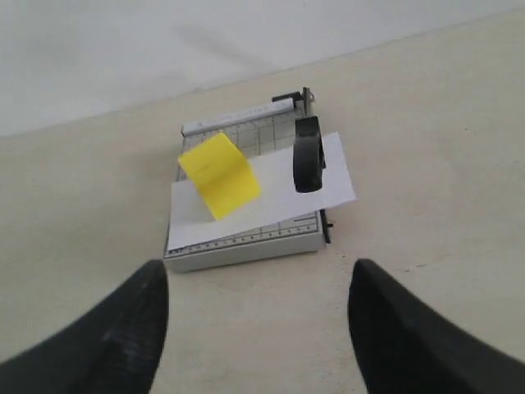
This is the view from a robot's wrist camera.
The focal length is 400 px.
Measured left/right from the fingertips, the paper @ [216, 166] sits 44 millimeters to the left.
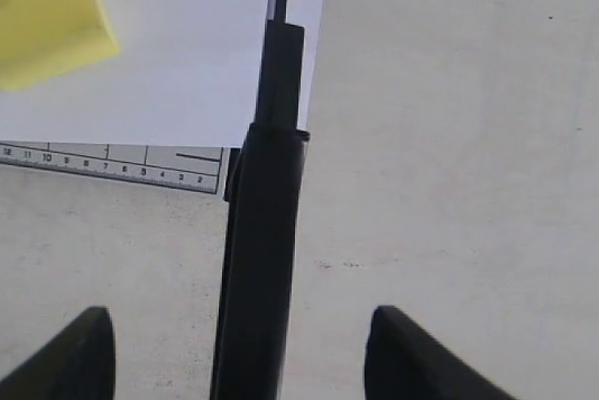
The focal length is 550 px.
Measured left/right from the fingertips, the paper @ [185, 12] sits 28 millimeters to the left.
